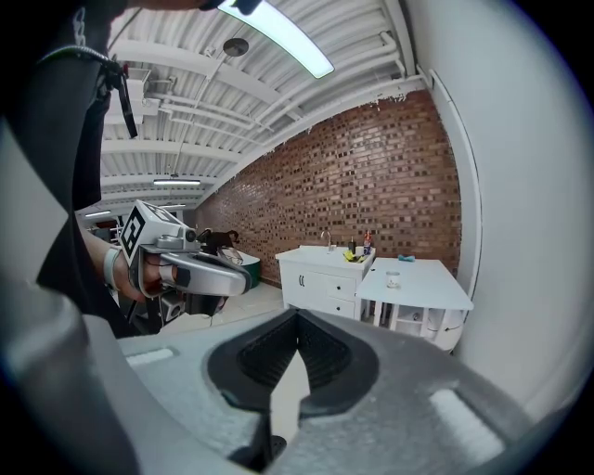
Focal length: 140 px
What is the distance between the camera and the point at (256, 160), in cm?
247.0 centimeters

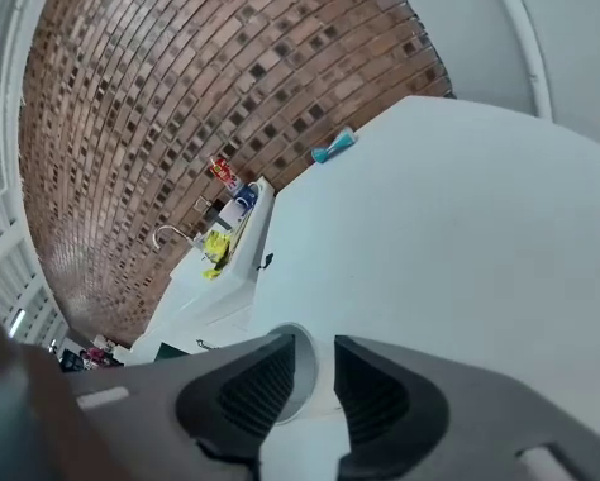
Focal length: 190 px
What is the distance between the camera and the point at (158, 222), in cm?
94.7 centimeters

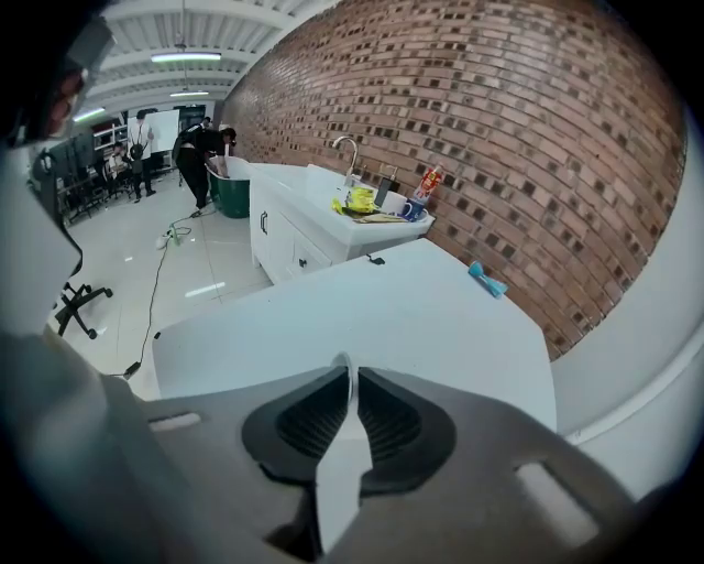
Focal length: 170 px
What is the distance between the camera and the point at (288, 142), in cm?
121.8 centimeters

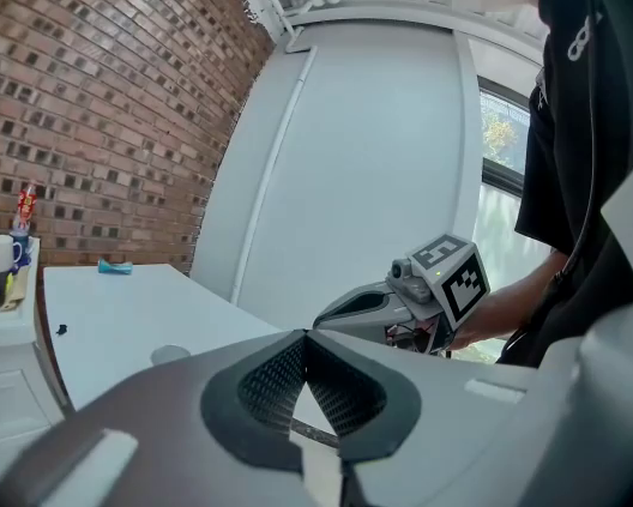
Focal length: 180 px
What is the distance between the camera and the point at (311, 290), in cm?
83.2 centimeters

